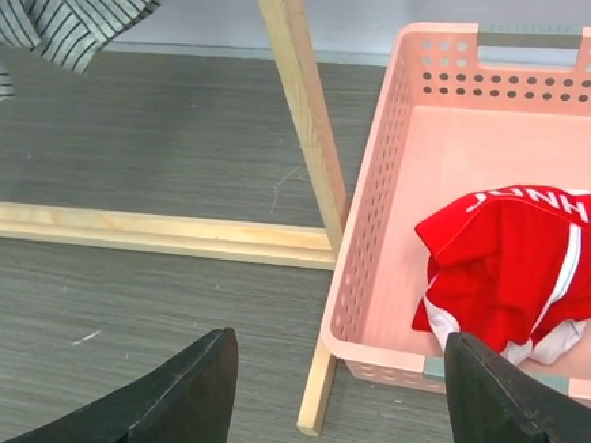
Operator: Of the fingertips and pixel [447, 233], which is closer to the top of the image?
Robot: pixel [447, 233]
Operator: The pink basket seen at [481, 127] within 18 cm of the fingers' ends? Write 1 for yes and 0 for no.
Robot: 0
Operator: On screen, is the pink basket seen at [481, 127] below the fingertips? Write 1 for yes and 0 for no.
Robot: 0
